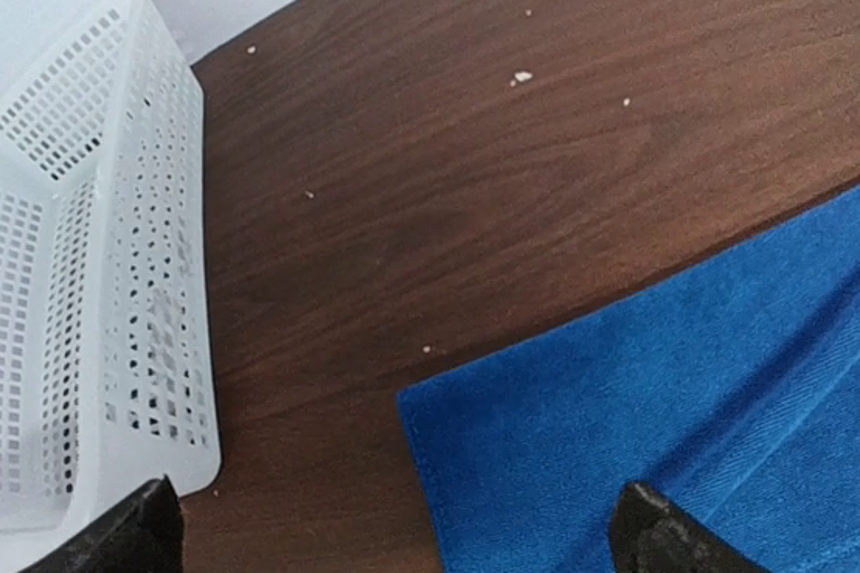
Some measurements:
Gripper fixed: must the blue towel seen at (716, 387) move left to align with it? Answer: Yes.
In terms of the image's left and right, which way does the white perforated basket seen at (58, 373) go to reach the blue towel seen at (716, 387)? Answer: Right.
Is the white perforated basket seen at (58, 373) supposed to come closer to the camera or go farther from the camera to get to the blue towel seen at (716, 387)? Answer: Closer.
